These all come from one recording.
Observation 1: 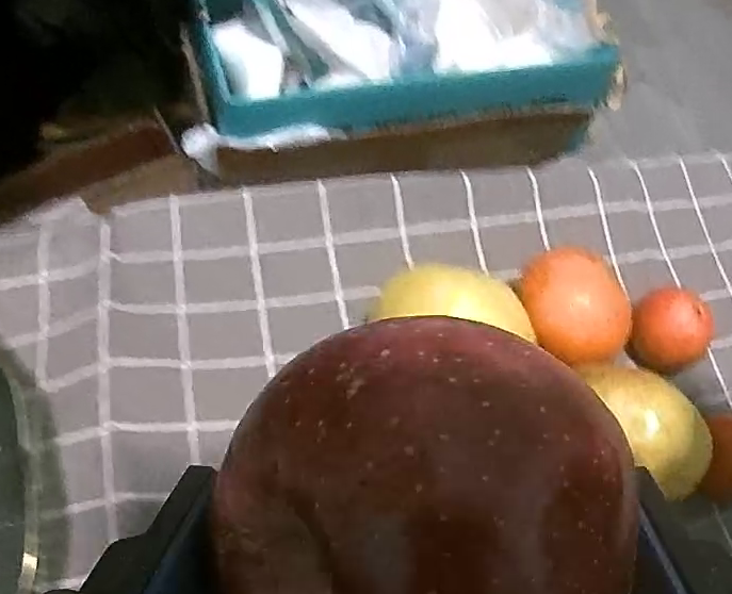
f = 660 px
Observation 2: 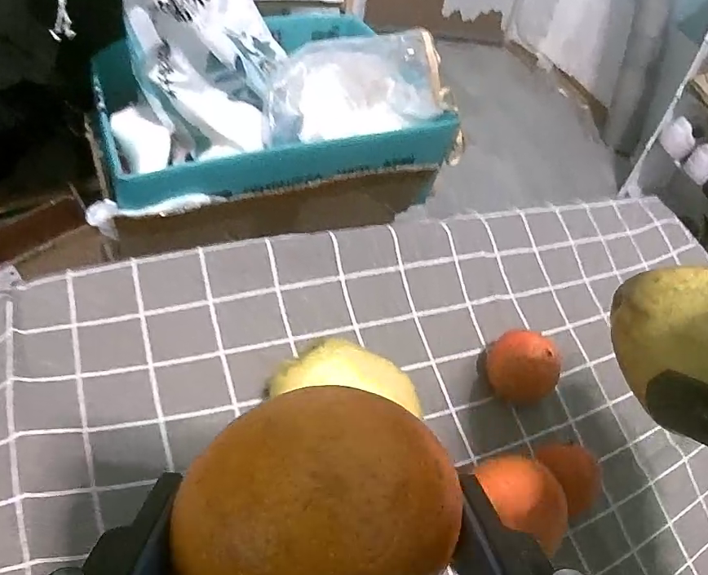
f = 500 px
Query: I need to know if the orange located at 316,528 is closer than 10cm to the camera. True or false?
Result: True
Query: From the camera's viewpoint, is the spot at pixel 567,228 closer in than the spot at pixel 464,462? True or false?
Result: False
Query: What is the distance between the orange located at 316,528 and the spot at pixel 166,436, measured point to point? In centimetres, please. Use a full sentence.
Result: The actual distance between the orange located at 316,528 and the spot at pixel 166,436 is close to 18.8cm.
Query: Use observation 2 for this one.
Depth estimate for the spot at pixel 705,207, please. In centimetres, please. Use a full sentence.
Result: From the lens, the spot at pixel 705,207 is about 97.6cm away.
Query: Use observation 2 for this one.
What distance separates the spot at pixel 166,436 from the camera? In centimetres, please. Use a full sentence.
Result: The depth of the spot at pixel 166,436 is 23.4cm.
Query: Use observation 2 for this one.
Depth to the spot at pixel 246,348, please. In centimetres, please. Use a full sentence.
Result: Measured from the camera, the spot at pixel 246,348 is 27.7cm away.
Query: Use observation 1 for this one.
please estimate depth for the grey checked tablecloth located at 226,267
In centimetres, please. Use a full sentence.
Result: Looking through the camera, the grey checked tablecloth located at 226,267 is about 33.7cm away.
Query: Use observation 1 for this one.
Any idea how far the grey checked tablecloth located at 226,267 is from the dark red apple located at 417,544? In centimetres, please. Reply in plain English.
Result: Straight-line distance, the grey checked tablecloth located at 226,267 to the dark red apple located at 417,544: 28.1cm.
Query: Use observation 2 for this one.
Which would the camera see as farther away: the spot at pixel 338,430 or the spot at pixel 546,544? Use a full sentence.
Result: Between the spot at pixel 338,430 and the spot at pixel 546,544, the object deeper in the scene is the spot at pixel 546,544.
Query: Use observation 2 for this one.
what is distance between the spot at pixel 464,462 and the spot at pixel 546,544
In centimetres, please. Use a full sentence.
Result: In the real scene, the spot at pixel 464,462 and the spot at pixel 546,544 are separated by 7.8cm, point to point.
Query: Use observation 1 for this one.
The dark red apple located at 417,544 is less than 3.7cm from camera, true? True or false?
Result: False
